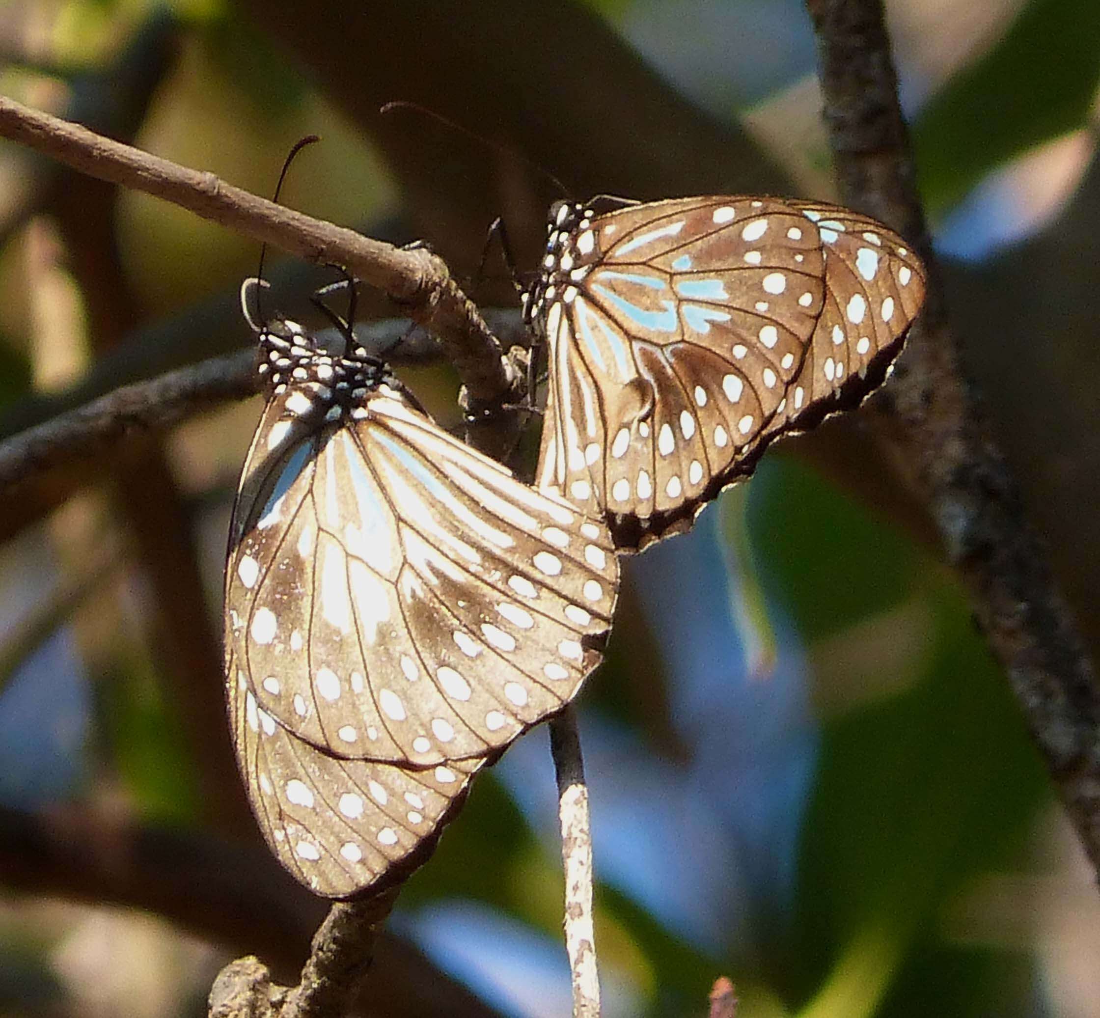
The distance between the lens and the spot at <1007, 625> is 22.9 centimetres.
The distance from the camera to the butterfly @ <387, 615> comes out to 21.4 centimetres.
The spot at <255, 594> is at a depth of 21.7 centimetres.
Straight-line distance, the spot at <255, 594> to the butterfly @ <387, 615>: 1.4 centimetres.
